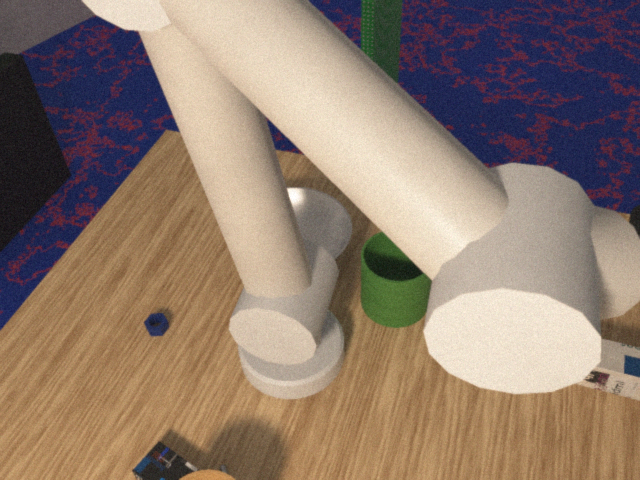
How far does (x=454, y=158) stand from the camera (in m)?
0.38

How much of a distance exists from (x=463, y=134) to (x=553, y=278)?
2354 mm

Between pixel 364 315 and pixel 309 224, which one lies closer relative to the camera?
pixel 364 315

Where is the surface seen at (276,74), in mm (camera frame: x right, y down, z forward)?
(-26, -99, 391)

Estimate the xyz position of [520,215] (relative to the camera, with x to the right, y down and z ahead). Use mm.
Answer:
(112, -14, 364)

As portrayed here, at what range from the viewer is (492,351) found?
366 mm

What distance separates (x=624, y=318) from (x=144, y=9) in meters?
0.66

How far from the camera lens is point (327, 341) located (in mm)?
750

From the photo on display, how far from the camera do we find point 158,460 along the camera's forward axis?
67.0 cm

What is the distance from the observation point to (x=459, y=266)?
35.7 centimetres

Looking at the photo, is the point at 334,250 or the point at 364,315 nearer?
the point at 364,315

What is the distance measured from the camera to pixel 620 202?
7.515ft

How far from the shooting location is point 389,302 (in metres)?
0.77

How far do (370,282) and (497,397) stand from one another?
0.19 meters

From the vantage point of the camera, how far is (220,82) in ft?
1.61

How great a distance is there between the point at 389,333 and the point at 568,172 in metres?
1.86

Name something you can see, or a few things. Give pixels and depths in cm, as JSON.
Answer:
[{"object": "mug", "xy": [391, 295], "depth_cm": 76.0}]

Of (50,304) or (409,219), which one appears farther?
(50,304)
